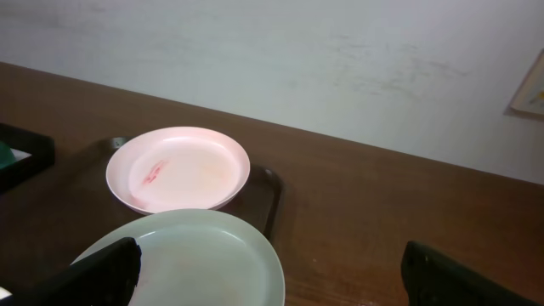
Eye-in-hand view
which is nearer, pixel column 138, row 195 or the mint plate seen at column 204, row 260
The mint plate seen at column 204, row 260 is closer to the camera.

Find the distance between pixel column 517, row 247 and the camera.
Its depth is about 38.9 centimetres.

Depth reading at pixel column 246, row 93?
Looks like 62.5 centimetres.

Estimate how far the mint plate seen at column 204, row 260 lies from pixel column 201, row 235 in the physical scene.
About 3.2 centimetres.

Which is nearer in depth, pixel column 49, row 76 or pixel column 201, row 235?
Pixel column 201, row 235, by the look of it.

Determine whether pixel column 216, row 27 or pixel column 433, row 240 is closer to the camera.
It looks like pixel column 433, row 240 is nearer.

